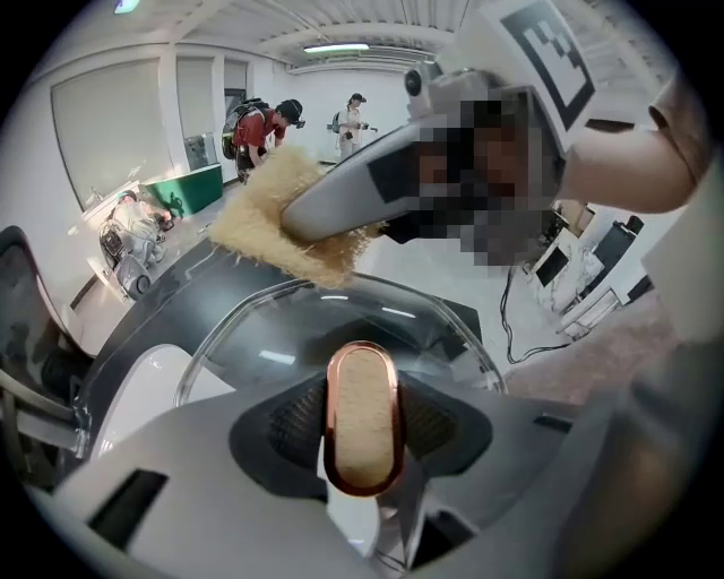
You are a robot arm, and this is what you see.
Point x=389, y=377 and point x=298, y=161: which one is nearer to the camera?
Pretty sure it's point x=389, y=377.

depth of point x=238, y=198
Estimated at 9.1 centimetres.

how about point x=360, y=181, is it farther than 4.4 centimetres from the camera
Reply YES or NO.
YES

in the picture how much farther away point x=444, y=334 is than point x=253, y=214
Estimated 8.4 centimetres.

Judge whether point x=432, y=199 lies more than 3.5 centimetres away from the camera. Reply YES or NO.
YES

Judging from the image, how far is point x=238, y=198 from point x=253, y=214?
Around 1.7 centimetres.

